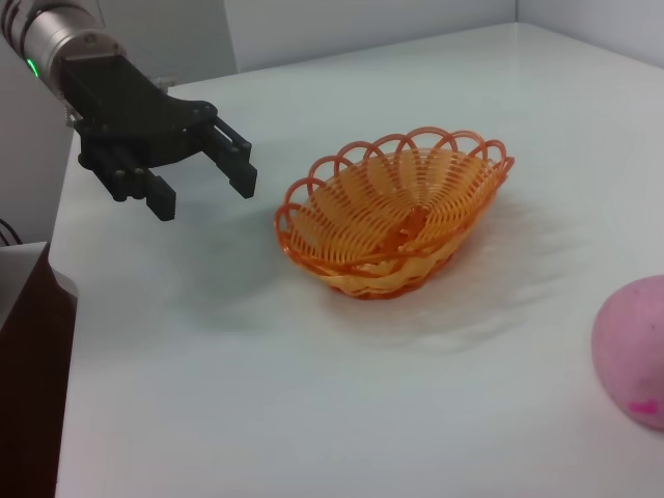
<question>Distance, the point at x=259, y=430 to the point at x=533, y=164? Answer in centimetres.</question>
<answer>30.9 cm</answer>
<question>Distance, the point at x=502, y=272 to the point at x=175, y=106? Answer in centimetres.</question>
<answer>22.1 cm</answer>
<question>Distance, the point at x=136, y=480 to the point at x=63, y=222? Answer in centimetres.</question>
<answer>28.5 cm</answer>
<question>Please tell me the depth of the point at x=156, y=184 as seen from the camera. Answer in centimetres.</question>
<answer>35.0 cm</answer>
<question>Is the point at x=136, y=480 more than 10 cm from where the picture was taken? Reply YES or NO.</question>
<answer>YES</answer>
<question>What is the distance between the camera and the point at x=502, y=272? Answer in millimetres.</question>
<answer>368 mm</answer>
